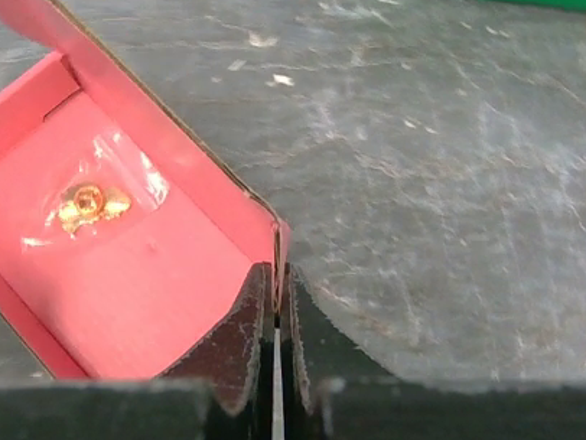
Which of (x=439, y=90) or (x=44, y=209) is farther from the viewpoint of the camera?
(x=439, y=90)

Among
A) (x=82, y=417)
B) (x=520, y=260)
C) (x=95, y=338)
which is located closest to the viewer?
(x=82, y=417)

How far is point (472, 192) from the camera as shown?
0.262 m

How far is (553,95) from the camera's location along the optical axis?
0.287 m

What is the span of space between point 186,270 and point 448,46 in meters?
0.177

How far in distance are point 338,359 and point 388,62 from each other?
0.222 meters

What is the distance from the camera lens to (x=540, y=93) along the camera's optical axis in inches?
11.28

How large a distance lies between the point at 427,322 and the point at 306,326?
14.9 centimetres

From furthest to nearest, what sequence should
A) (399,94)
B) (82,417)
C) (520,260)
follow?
(399,94) → (520,260) → (82,417)

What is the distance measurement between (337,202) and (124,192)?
0.091 m

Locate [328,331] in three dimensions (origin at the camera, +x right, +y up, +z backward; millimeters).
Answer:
(6, -20, -100)

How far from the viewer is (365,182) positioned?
257mm

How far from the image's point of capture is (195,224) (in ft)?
0.731

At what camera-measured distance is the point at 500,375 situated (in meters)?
0.235

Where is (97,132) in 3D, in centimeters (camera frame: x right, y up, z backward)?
(-8.0, 3.6, -22.9)

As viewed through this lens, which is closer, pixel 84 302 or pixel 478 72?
pixel 84 302

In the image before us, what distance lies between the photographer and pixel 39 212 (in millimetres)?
222

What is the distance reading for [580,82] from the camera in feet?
0.957

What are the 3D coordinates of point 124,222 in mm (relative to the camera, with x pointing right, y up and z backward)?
(-67, -1, -223)

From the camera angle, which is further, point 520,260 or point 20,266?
point 520,260

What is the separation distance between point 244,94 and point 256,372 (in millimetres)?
201

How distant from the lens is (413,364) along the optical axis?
232 mm

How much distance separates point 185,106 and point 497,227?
153 millimetres
